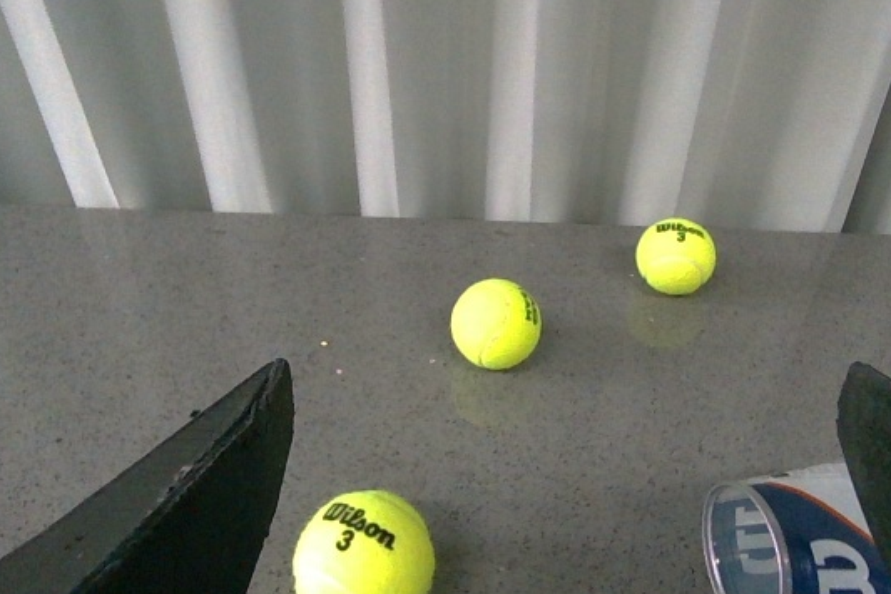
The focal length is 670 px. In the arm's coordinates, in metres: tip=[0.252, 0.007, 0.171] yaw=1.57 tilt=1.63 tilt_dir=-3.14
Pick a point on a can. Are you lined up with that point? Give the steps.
Can: at (791, 556)
Spot straight below the gripper: below the picture
Gap right in the picture ≈ 0.120 m
Gap up in the picture ≈ 0.112 m
Picture right, in the arm's axes = (cos(yaw), sin(yaw)) = (cos(1.57), sin(1.57)) = (0.001, 1.000)
Picture up, in the arm's axes = (-sin(yaw), cos(yaw)) = (-1.000, 0.001)
Move = gap right × picture right + gap up × picture up = 0.120 × (0.001, 1.000) + 0.112 × (-1.000, 0.001) = (-0.112, 0.120) m
New position = tip + move = (0.252, 0.007) + (-0.112, 0.120) = (0.140, 0.127) m
Distance to move = √((-0.112)² + 0.120²) = 0.164 m
Lined up (within 0.02 m)? 0.164 ≥ 0.02, so no
